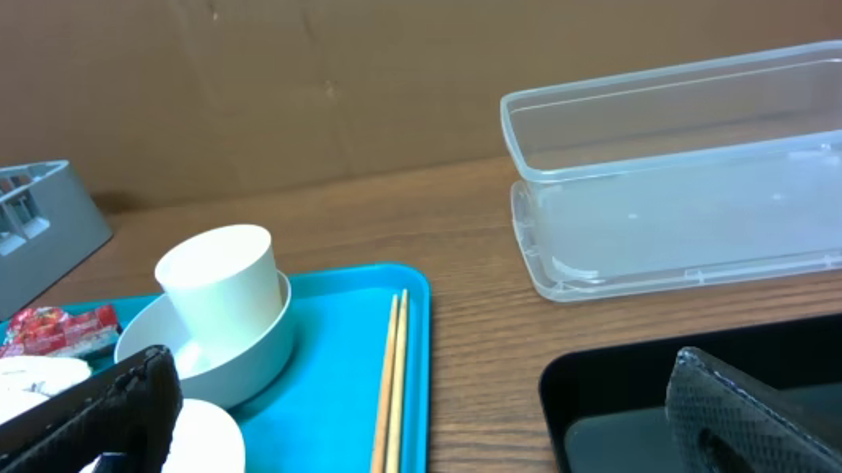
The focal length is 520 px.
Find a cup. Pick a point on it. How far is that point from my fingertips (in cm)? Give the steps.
Where the fingertips would meet: pixel (420, 374), depth ≈ 9.5 cm
Cup: pixel (216, 272), depth ≈ 34.2 cm
Forward = object depth - fingertip depth = 34.2 - 9.5 = 24.7 cm
Right of the fingertips ≈ -13.7 cm
Down from the fingertips ≈ 2.3 cm
Distance = √(forward² + right² + down²) = √(24.7² + (-13.7)² + 2.3²) = 28.3 cm
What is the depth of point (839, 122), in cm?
46.5
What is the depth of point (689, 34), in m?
0.554
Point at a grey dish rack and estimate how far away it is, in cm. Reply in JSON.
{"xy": [11, 225], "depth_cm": 51.8}
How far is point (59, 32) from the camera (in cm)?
59.0
